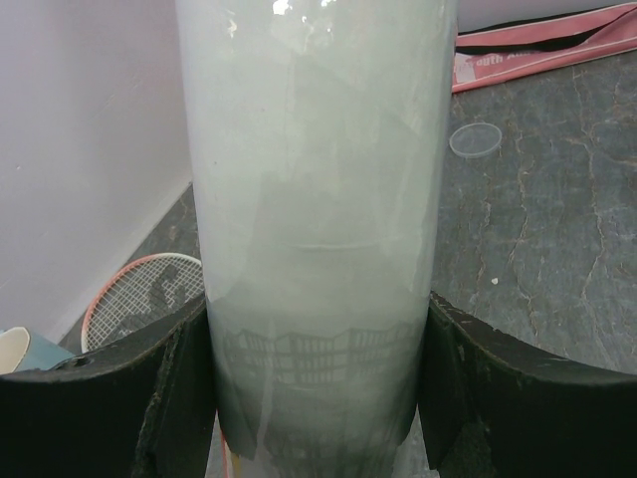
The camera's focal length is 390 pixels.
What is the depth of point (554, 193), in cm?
43.3
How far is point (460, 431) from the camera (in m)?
0.09
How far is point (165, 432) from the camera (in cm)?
8.2
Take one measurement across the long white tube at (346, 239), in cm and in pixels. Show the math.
Real size ≈ 5.7 cm
Edges: (200, 239), (434, 239)
Size in pixels = 434 - 200 = 234 px
